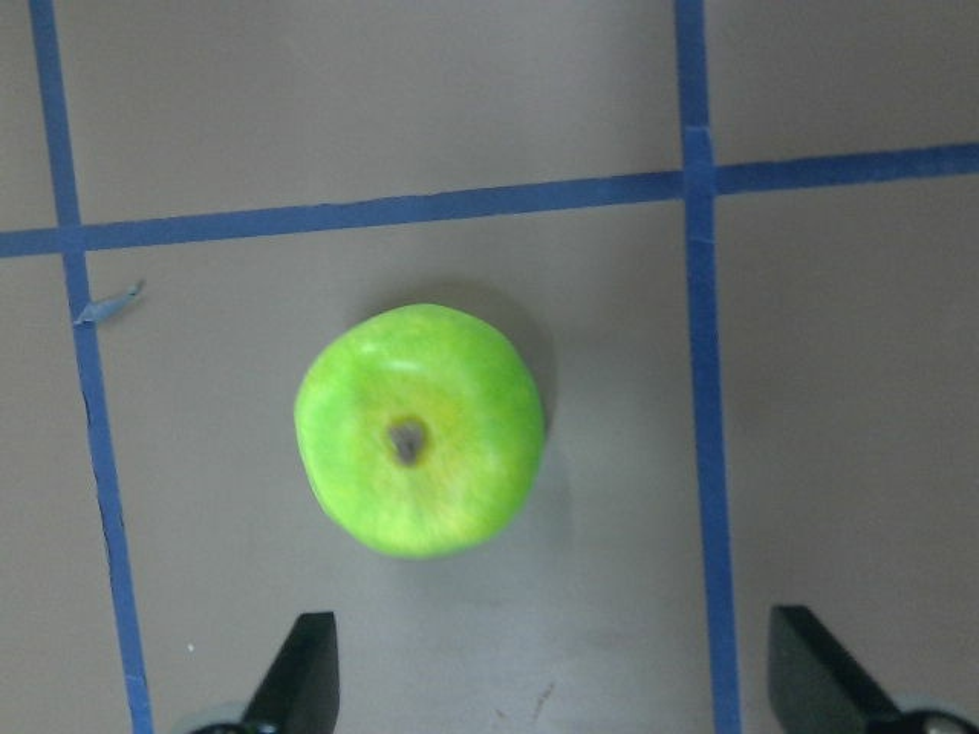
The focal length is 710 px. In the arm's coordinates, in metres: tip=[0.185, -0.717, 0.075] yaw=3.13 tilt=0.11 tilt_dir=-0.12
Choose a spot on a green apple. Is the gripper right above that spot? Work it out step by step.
Green apple: at (419, 416)
Going straight down, the gripper lands at: (557, 512)
Error right in the picture ≈ -0.040 m
Error up in the picture ≈ 0.039 m
Picture right, in the arm's axes = (cos(yaw), sin(yaw)) = (cos(3.13), sin(3.13)) = (-1.000, 0.012)
Picture up, in the arm's axes = (-sin(yaw), cos(yaw)) = (-0.012, -1.000)
Move = error right × picture right + error up × picture up = -0.040 × (-1.000, 0.012) + 0.039 × (-0.012, -1.000) = (0.040, -0.039) m
Goal = tip + move = (0.185, -0.717) + (0.040, -0.039) = (0.225, -0.756) m
Length of the move = √(0.040² + (-0.039)²) = 0.056 m
Lined up (within 0.02 m)? 0.056 ≥ 0.02, so no
